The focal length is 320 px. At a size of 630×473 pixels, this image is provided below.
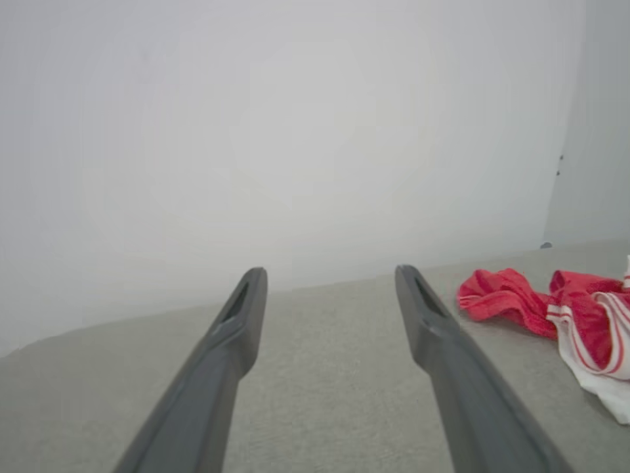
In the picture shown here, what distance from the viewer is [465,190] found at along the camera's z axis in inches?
25.53

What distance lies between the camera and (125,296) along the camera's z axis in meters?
0.589

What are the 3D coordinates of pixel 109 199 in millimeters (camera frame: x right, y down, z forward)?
(-322, -59, 524)

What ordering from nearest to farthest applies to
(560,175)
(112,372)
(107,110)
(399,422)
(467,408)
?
1. (467,408)
2. (399,422)
3. (112,372)
4. (107,110)
5. (560,175)

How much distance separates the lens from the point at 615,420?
0.783ft

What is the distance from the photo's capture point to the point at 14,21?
40.8 cm

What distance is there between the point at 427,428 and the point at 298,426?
0.103 m

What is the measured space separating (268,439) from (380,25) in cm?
57.2

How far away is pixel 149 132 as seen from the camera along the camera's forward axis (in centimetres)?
49.3

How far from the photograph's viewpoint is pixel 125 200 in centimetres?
52.8

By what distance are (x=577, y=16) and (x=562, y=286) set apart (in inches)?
22.83

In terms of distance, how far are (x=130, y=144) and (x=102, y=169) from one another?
2.29 inches

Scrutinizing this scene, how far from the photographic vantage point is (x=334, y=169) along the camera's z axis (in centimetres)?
57.5

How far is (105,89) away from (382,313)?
1.600 feet

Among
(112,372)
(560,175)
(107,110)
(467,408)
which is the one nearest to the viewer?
(467,408)

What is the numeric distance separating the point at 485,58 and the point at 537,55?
11.8 centimetres

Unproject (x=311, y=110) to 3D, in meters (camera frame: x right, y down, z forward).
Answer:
(-0.006, -0.206, 0.528)

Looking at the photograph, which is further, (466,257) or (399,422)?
(466,257)

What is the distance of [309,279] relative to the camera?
0.649 m

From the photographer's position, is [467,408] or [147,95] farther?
[147,95]

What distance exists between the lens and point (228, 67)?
0.482 meters

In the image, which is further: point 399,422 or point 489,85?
point 489,85

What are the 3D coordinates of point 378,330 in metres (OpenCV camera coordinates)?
(0.072, 0.106, 0.366)
